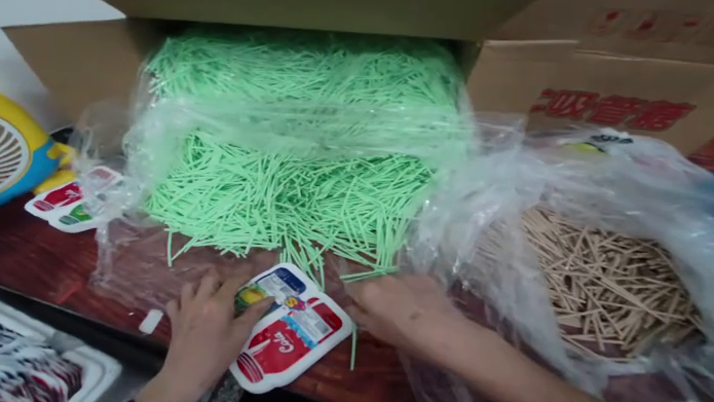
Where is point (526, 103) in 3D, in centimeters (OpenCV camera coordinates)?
(28.7, -22.5, 57.7)

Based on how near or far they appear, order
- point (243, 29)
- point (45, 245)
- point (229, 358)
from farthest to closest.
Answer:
point (243, 29) > point (45, 245) > point (229, 358)

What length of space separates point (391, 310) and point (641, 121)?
69.5 centimetres

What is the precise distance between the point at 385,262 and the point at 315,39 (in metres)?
0.494

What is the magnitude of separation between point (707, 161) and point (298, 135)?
99.1cm

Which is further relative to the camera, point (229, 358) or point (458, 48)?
point (458, 48)

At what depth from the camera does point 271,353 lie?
1.146 ft

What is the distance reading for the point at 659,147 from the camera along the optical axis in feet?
1.967

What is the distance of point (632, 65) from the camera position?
0.561 m

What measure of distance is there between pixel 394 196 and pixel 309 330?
25.7cm

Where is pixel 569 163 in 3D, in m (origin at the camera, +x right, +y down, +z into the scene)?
(0.314, -0.077, 0.525)

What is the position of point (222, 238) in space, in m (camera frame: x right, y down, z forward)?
(-0.186, 0.068, 0.430)

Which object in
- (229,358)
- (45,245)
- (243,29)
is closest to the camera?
(229,358)

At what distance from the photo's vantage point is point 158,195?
1.486ft

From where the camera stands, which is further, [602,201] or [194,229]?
[602,201]

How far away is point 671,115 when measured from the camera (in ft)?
2.099

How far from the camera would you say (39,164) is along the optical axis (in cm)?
43.1

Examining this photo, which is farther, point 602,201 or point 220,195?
point 602,201

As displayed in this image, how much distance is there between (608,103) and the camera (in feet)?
2.009

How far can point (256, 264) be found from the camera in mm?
434

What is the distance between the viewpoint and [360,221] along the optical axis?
1.587 feet

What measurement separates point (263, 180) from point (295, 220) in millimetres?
90

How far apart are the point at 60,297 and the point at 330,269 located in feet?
1.109
